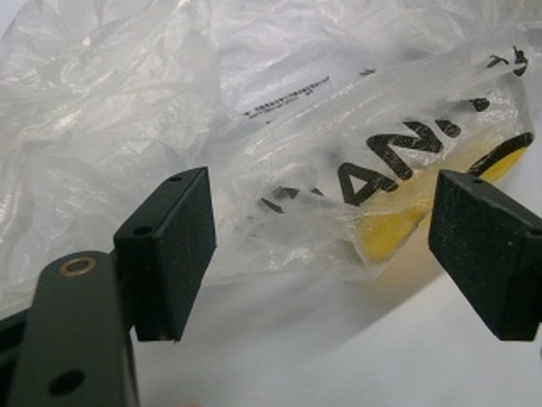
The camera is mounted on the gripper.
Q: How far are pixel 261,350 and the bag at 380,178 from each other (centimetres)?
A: 7.9 cm
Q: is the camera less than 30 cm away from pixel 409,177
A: Yep
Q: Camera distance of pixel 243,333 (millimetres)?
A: 143 mm
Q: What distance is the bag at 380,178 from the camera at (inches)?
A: 5.3 in
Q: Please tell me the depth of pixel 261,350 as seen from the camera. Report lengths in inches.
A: 5.5 in
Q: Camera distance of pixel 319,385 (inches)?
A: 5.2 in
